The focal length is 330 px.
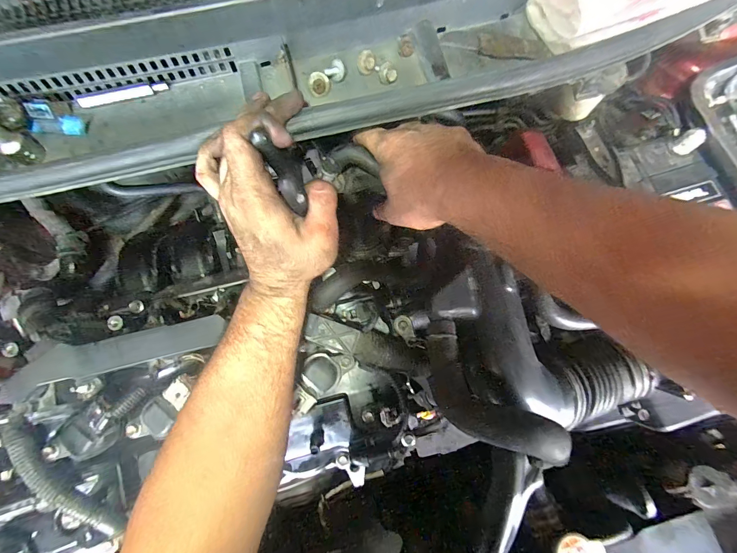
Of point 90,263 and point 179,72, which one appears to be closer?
point 179,72

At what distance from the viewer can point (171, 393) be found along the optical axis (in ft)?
1.074

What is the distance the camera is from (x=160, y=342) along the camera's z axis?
1.050 ft

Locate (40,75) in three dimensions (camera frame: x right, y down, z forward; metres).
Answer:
(-0.270, -0.165, 0.271)

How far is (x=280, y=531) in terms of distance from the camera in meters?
0.439

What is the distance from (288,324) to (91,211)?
1.897 feet

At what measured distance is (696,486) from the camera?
1.214 ft

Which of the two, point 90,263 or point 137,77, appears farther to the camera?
point 90,263

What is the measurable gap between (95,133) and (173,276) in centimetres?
22.9

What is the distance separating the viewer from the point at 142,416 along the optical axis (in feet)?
1.079

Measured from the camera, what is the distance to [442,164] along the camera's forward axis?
0.748 feet

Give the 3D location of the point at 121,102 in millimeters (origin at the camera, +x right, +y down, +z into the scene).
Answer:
(-215, -151, 287)

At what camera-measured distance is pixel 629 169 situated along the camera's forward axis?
36.8cm

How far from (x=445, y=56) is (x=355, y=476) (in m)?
0.452

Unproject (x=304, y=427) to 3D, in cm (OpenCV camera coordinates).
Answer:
(-6.9, 16.2, 35.3)

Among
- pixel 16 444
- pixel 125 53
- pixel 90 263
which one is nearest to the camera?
pixel 125 53

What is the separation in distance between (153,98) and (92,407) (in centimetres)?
29.5

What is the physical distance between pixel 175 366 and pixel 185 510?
0.533 feet

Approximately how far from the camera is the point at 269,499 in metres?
0.251

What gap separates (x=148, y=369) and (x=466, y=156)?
1.185ft

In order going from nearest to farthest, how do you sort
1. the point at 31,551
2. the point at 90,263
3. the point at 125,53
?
1. the point at 125,53
2. the point at 31,551
3. the point at 90,263

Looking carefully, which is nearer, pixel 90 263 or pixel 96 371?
pixel 96 371

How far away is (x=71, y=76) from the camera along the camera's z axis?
27.3cm
